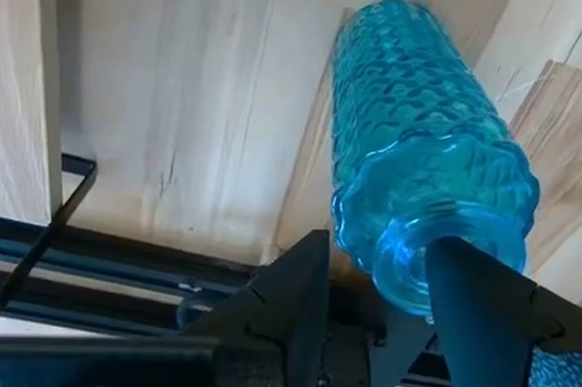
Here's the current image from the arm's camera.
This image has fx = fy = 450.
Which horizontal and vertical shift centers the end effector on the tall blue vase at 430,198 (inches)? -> Approximately 0.3 inches to the right and 0.7 inches up.
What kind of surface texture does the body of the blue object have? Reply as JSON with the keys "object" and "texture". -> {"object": "blue object", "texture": "raised, repeating bumpy pattern"}
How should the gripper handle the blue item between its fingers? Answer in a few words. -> Gently, since it looks breakable.
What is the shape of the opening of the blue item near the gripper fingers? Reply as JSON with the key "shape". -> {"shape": "round"}
